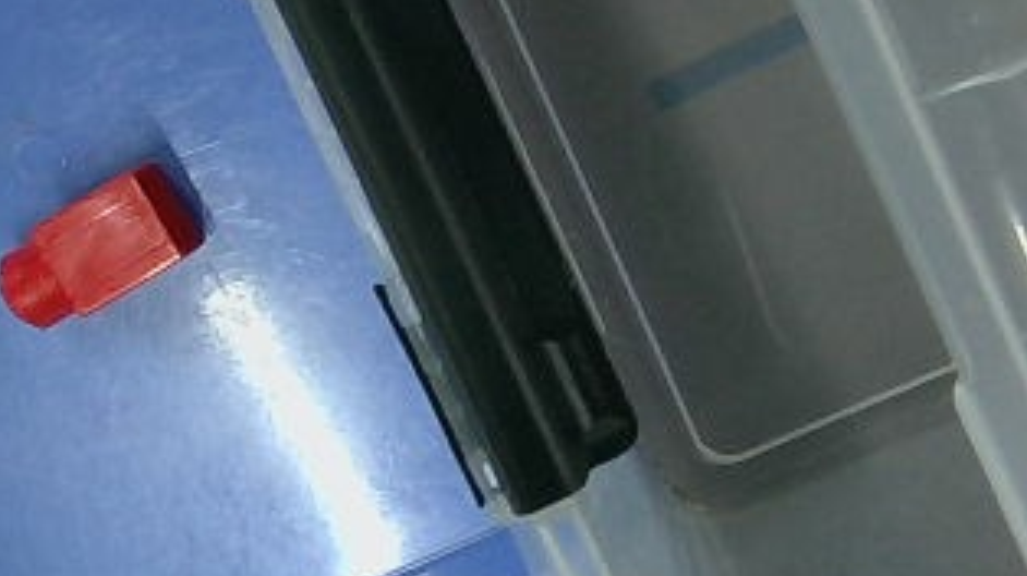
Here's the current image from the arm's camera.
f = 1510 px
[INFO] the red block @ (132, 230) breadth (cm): 3
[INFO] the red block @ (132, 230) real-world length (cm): 6
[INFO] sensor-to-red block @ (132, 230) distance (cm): 46
